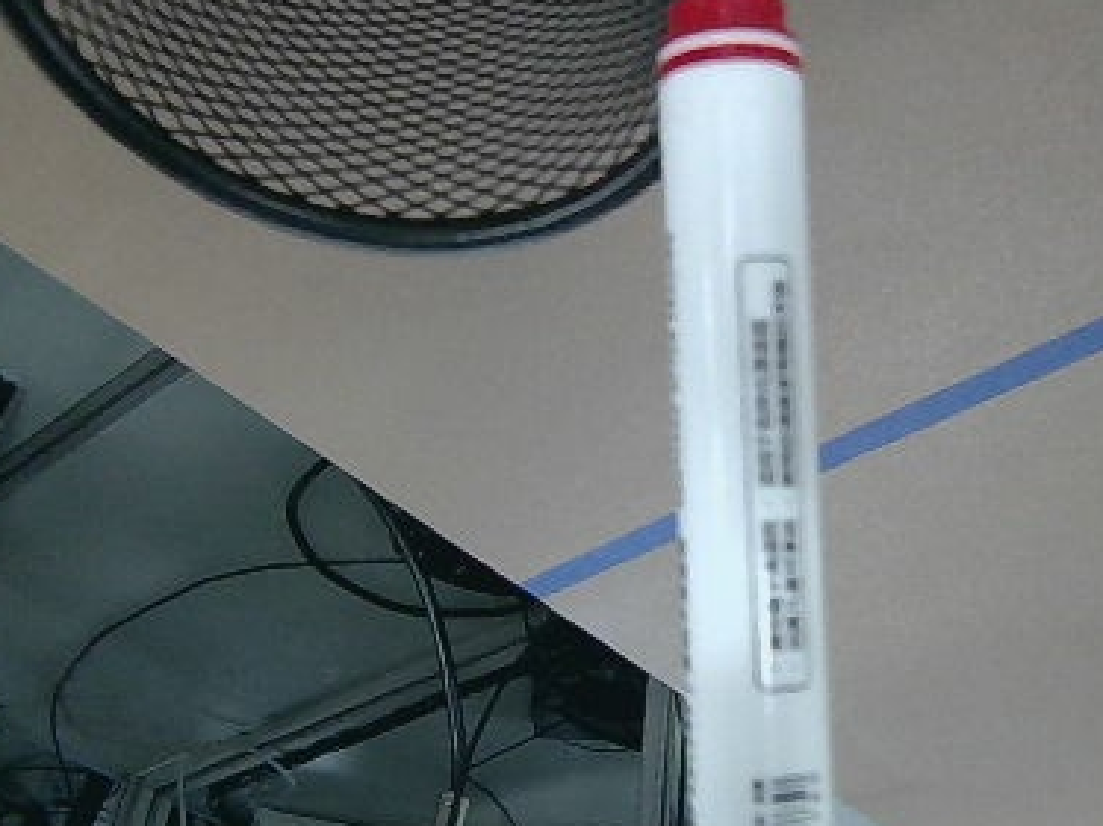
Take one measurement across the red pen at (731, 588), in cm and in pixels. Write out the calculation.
Physical size ~ 1.3 cm
Endpoints: (684, 591), (819, 585)
Apparent size = sqrt((819 - 684)**2 + (591 - 585)**2) = 135 px
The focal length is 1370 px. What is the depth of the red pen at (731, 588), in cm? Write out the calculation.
Depth = focal length * physical size / apparent size = 1370 * 1.3 / 135 = 13.2 cm
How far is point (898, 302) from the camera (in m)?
0.33
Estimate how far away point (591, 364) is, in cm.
34.9
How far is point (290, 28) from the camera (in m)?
0.20
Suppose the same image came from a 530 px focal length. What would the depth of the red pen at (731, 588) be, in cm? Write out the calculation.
Depth = focal length * physical size / apparent size = 530 * 1.3 / 135 = 5.1 cm
